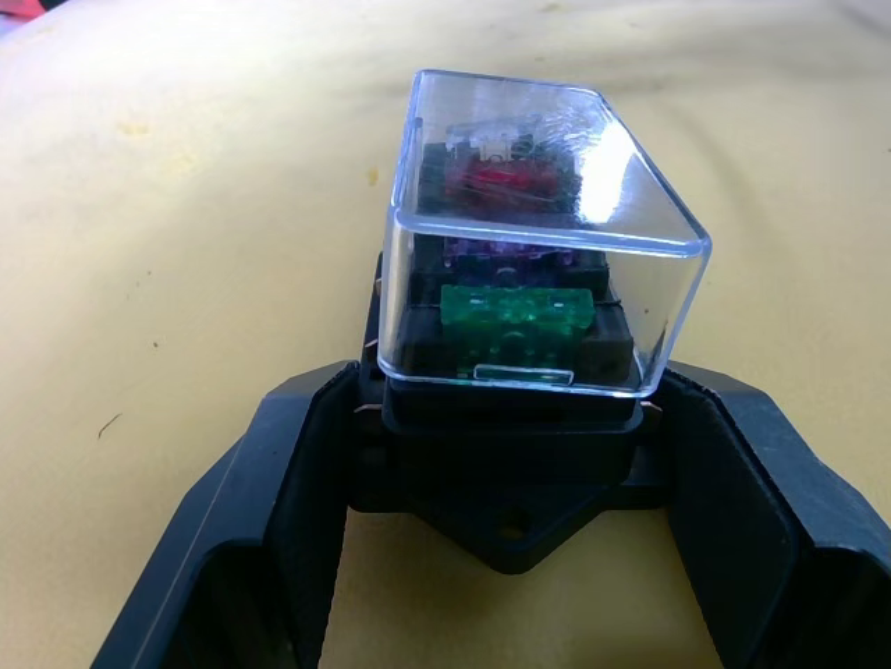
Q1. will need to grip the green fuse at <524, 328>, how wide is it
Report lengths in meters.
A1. 0.011 meters

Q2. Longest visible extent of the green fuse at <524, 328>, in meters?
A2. 0.019 meters

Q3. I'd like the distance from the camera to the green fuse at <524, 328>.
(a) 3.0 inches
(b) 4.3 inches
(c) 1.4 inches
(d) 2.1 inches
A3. a

